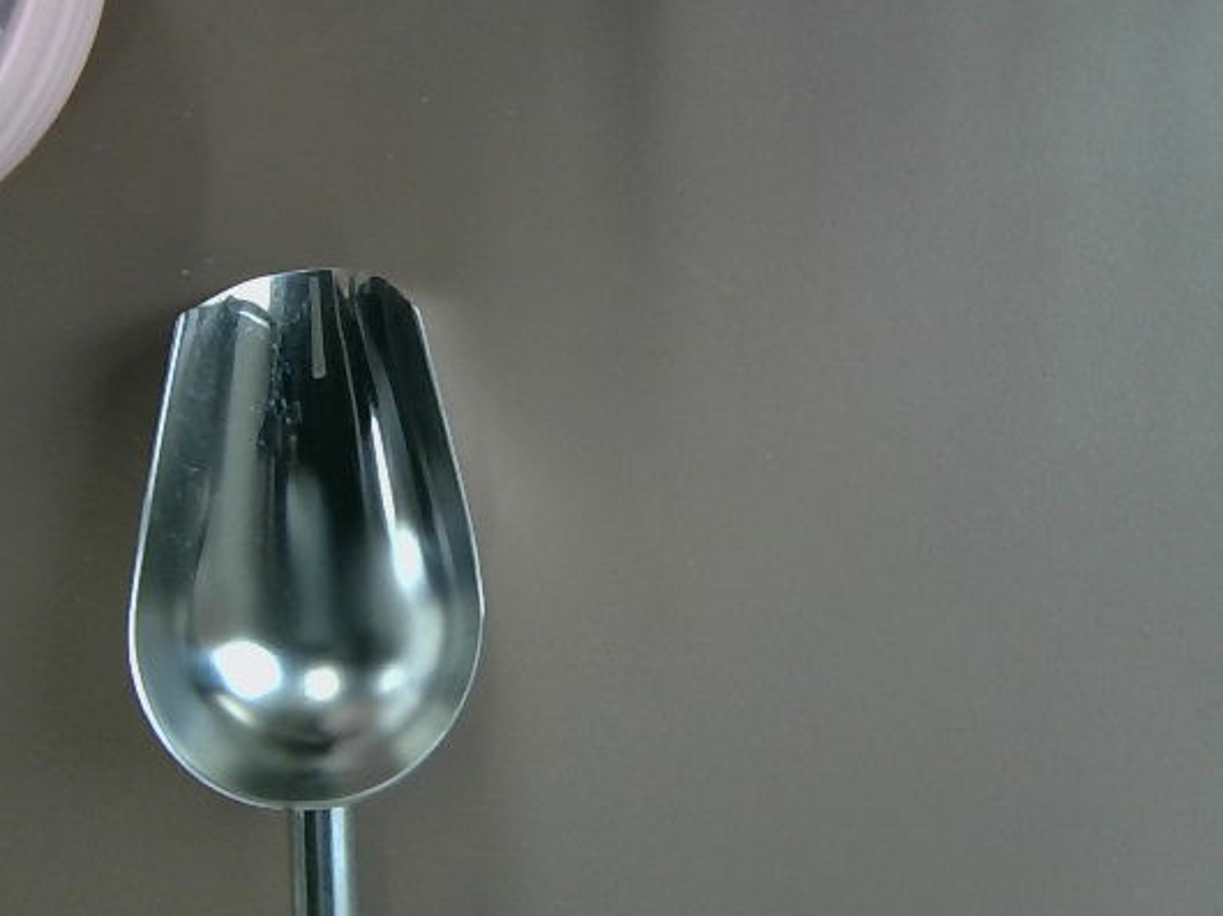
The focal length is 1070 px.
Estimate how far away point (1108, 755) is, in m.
0.33
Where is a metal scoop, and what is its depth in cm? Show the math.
Pixel: (303, 628)
Opposite edges: (279, 807), (355, 274)
Size in pixels = sqrt((355 - 279)**2 + (807 - 274)**2) = 538 px
Real size ~ 14.7 cm
Distance = focal length * real size / size in pixels = 1070 * 14.7 / 538 = 29.2 cm
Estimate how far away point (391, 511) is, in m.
0.30
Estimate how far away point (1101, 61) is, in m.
0.31
